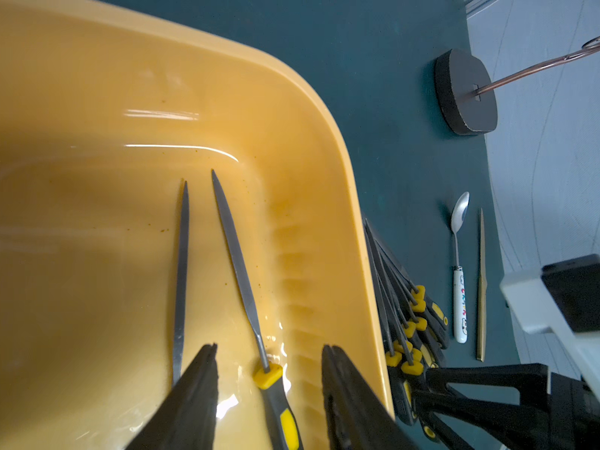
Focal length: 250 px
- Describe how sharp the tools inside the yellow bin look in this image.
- Fairly sharp and in focus
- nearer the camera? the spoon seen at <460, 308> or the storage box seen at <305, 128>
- The storage box.
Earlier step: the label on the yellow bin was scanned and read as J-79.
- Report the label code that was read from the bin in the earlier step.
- The label code read from the bin was J-79.
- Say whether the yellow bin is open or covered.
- Open
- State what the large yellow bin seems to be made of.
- The bin seems to be made of smooth, glossy plastic.
